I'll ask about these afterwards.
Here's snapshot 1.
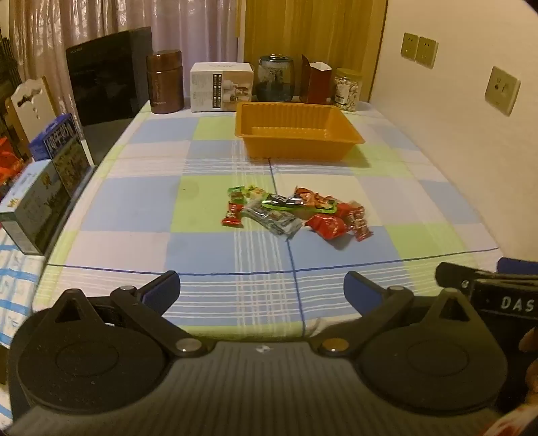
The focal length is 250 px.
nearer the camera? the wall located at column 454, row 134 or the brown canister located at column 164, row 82 The wall.
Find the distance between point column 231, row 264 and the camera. 33.5 centimetres.
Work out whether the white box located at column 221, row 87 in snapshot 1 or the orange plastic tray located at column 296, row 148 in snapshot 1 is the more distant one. The white box.
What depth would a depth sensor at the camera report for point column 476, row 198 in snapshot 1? 44.0 centimetres.
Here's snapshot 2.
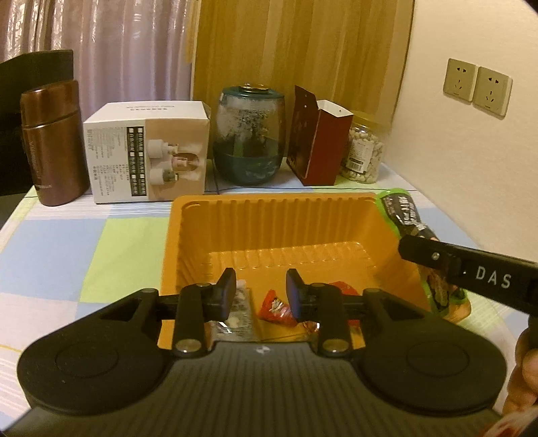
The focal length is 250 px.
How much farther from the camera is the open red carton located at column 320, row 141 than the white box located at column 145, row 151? 9.7 centimetres.
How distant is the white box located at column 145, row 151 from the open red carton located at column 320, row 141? 28.3 centimetres.
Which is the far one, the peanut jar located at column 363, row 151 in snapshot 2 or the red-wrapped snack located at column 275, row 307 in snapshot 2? The peanut jar.
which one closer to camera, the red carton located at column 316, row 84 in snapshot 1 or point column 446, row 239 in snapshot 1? Point column 446, row 239 in snapshot 1.
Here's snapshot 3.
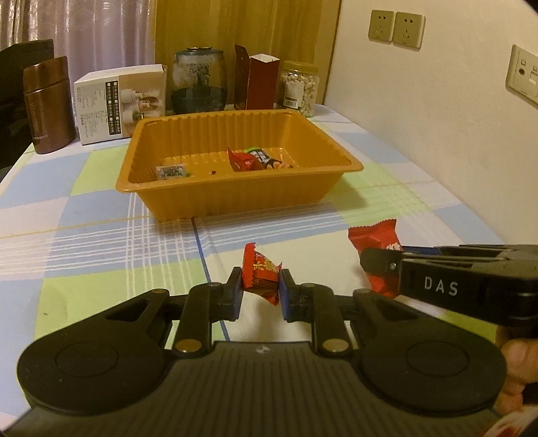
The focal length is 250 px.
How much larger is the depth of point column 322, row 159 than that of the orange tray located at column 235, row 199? 7.5 centimetres.
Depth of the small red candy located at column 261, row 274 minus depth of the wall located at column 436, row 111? -25.0 centimetres.
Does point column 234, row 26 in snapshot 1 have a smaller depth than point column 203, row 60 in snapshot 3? Nope.
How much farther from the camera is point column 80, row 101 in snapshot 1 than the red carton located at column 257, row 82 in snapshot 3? 28.7 centimetres.
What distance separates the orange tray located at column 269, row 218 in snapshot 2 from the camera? 30.0 centimetres.
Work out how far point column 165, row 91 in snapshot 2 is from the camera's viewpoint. 110.2 centimetres.
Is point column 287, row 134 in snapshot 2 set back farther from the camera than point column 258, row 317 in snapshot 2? Yep.
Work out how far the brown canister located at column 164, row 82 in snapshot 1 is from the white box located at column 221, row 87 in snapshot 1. 16.9 centimetres.
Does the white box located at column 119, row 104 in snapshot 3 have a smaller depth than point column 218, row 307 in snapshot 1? Nope.
